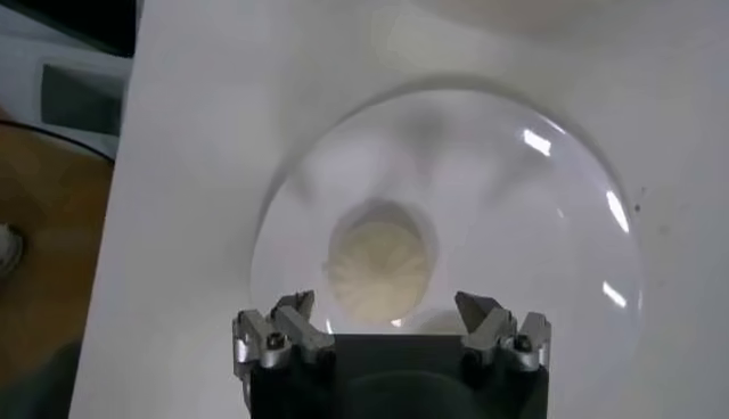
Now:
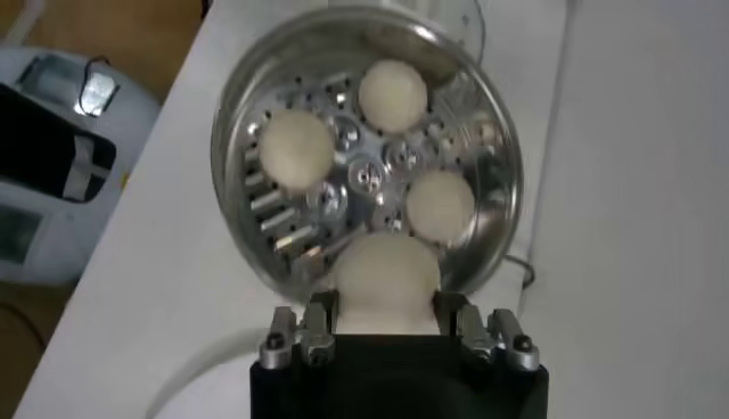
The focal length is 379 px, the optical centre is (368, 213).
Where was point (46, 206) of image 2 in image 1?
[125, 67]
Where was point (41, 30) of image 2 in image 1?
out of view
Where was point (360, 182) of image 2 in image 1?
out of view
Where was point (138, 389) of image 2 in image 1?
[249, 174]
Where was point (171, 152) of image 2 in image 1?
out of view
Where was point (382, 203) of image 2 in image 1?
out of view
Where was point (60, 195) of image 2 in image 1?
[136, 51]
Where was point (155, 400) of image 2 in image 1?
[273, 187]
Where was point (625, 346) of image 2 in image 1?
out of view
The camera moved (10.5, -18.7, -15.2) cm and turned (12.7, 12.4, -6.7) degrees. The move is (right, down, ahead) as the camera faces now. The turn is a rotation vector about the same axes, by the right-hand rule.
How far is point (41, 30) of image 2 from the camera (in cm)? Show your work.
In image 1: out of view, so can't triangulate
Depth by eye: about 113.7 cm
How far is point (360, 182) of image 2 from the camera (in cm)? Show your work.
In image 1: out of view, so can't triangulate
Depth by eye: about 40.4 cm
